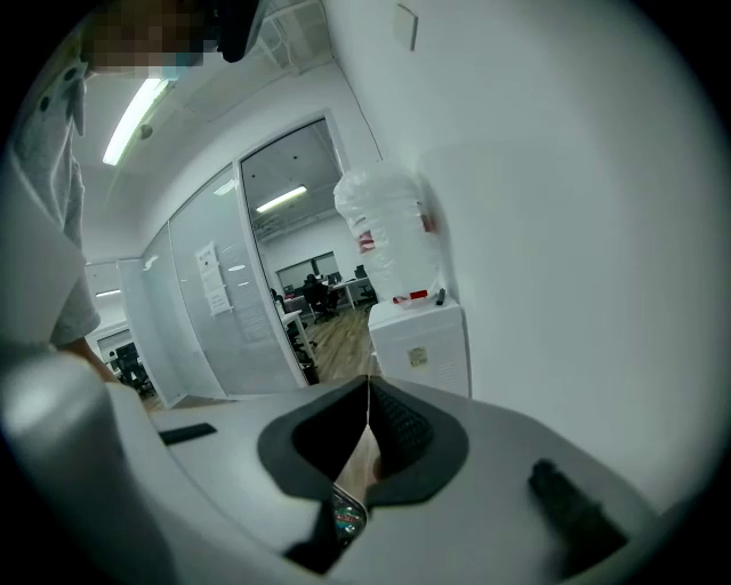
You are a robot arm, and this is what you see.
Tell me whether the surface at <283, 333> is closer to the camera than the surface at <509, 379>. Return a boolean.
false
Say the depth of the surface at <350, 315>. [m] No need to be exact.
4.0 metres
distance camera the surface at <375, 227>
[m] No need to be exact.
0.5 metres
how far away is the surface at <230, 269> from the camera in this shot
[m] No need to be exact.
1.3 metres
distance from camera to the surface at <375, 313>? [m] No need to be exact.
0.6 metres
